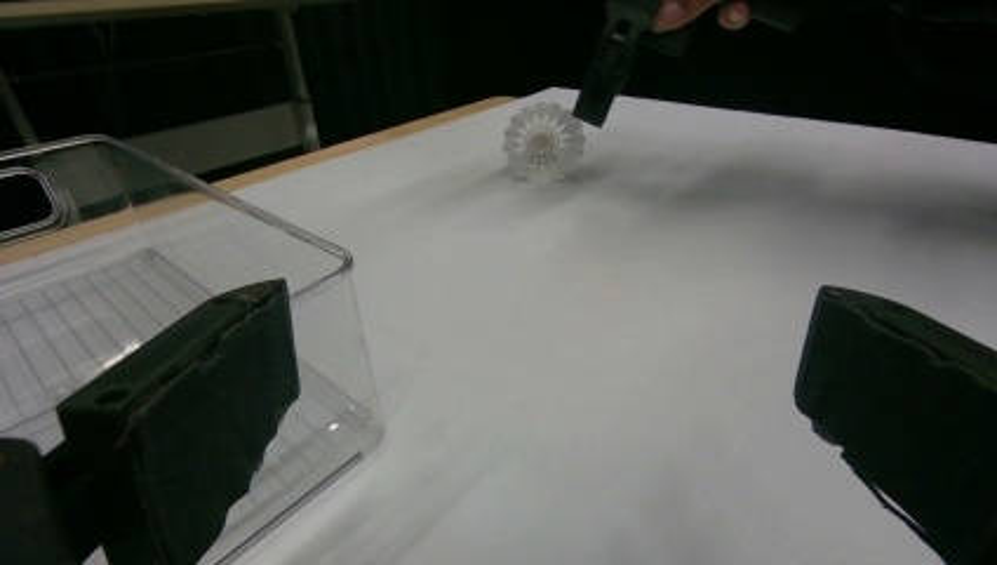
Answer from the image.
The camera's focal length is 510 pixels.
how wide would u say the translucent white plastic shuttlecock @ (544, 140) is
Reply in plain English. From the image, the width of the translucent white plastic shuttlecock @ (544, 140) is estimated at 6.3 cm.
